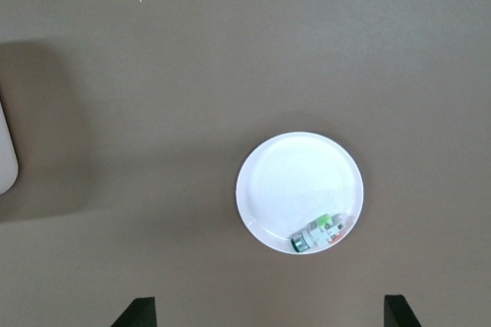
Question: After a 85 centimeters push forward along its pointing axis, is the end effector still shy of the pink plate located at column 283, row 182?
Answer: No

